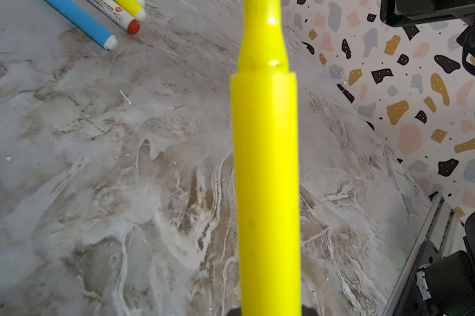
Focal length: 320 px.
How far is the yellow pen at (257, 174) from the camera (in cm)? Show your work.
True span: about 1.3 cm
Opposite edges: (235, 175), (298, 173)
Span in the image = sqrt((298 - 235)^2 + (175 - 173)^2) = 63 px
Depth = focal length * true span / span in the image = 320 * 1.3 / 63 = 6.6 cm
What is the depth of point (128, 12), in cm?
34.9
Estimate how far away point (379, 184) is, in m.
0.525
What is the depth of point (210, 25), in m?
0.486
